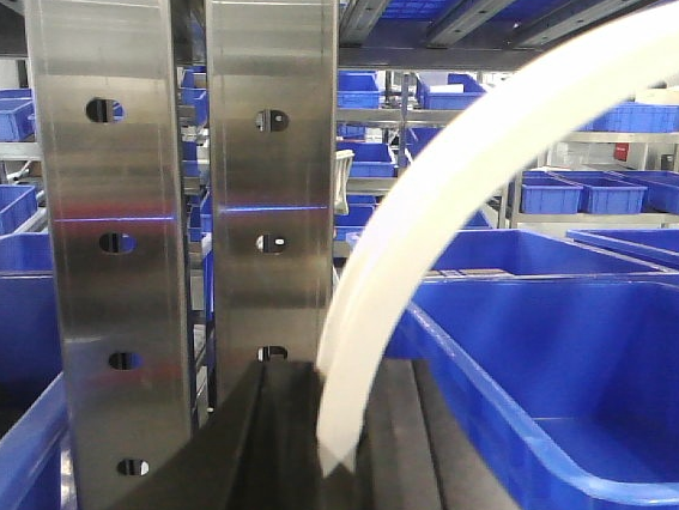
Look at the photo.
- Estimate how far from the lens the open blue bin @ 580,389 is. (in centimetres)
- 66.4 centimetres
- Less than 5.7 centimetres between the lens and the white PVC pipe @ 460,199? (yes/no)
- No
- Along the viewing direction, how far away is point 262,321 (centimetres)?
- 23.1 centimetres
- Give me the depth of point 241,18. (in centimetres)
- 19.8 centimetres
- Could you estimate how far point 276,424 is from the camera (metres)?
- 0.091 metres
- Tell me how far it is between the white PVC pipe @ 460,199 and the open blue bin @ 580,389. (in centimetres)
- 65.1 centimetres
